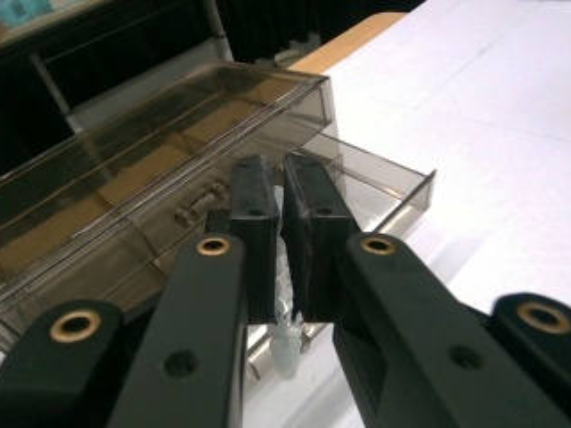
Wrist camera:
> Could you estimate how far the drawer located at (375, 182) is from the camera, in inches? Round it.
10 in.
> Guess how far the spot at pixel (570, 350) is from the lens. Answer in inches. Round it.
2 in.
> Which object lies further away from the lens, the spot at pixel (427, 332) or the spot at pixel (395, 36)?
The spot at pixel (395, 36).
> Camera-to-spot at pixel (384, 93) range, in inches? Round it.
17 in.
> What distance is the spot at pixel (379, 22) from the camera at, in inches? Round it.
24 in.
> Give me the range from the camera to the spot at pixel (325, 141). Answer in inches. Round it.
11 in.
